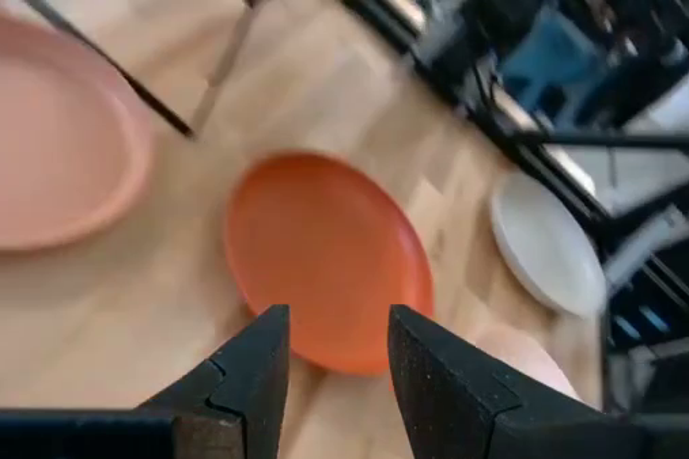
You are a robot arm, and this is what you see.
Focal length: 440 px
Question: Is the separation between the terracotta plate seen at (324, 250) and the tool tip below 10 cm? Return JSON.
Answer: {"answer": false}

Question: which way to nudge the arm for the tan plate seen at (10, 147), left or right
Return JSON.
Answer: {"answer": "left"}

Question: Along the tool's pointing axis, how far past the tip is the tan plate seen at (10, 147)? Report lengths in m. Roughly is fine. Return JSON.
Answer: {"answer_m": 0.20}

